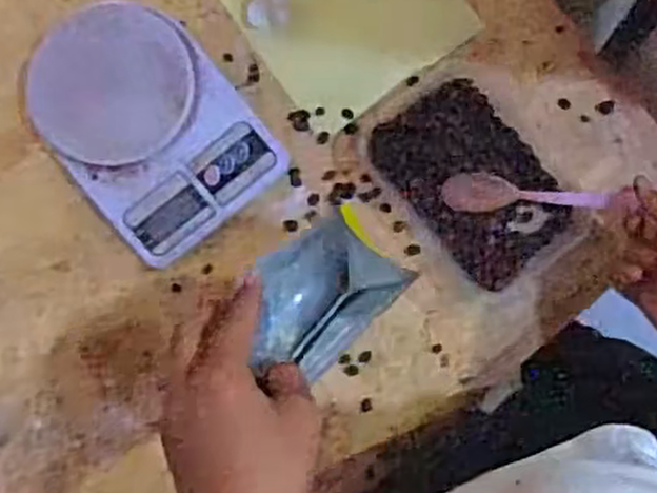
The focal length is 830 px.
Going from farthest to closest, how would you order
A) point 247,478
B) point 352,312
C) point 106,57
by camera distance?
point 106,57 → point 352,312 → point 247,478

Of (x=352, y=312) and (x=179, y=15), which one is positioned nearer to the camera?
(x=352, y=312)

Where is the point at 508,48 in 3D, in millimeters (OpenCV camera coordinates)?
(145, -160, 651)

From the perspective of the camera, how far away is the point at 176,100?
67.5 cm

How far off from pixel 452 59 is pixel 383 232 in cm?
15.0

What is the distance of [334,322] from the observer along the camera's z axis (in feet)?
1.98

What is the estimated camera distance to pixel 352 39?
0.68 metres

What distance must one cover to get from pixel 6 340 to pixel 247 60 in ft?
0.95

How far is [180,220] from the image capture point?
2.261 ft

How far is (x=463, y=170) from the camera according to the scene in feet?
2.15

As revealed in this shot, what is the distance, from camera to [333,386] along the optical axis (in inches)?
26.91

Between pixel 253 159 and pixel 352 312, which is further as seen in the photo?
pixel 253 159

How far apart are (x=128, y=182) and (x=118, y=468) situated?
22.8 centimetres

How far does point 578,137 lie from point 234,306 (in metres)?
0.32

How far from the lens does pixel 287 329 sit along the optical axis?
1.959 feet

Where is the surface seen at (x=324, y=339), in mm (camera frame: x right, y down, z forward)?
(0, 65, 603)

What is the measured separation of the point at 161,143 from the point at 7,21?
173 mm

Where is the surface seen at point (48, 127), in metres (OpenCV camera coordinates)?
(-0.210, -0.093, 0.687)

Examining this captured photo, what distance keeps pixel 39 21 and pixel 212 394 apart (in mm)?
401

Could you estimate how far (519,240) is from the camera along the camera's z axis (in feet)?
2.14

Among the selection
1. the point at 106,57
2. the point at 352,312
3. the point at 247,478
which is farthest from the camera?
the point at 106,57

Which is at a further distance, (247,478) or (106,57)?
(106,57)

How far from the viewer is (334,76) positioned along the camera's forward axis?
2.244 feet
